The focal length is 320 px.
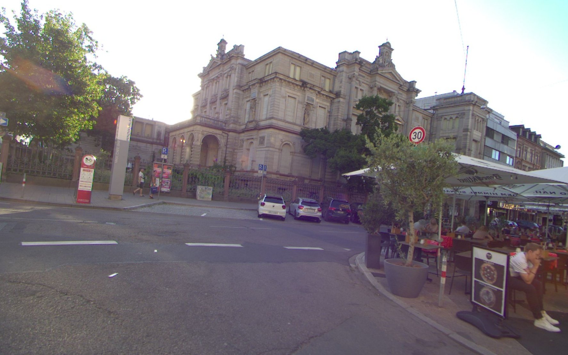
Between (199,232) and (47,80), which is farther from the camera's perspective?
(47,80)

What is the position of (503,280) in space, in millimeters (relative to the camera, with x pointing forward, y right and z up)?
(4433, 3060, -1382)

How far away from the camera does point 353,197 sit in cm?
4050

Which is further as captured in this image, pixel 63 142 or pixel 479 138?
pixel 479 138

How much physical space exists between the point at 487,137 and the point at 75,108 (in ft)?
187

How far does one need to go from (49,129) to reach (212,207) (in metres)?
10.5

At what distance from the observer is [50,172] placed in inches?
750

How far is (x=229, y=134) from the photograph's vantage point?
40.3m

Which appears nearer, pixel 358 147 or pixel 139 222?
pixel 139 222

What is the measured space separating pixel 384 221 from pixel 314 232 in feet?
18.8

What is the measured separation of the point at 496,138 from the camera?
53448 mm

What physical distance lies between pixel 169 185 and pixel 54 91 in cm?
862

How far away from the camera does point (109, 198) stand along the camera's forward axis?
58.8 feet

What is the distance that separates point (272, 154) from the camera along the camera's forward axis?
34.7 meters

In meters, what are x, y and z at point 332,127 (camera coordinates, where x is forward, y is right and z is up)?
(39.35, 6.01, 5.97)

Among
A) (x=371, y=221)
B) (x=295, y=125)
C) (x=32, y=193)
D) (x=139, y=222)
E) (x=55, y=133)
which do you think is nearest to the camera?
(x=371, y=221)

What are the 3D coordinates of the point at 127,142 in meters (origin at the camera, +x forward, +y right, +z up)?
(16.64, -8.26, 1.77)

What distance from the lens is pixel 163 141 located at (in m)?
68.5

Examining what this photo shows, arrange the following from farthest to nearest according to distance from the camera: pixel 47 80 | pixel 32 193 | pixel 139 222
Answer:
1. pixel 47 80
2. pixel 32 193
3. pixel 139 222

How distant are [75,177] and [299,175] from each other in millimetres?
23020

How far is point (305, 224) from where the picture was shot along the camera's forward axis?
2009 cm

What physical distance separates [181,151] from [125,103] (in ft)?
62.0

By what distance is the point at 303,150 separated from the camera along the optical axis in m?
35.4
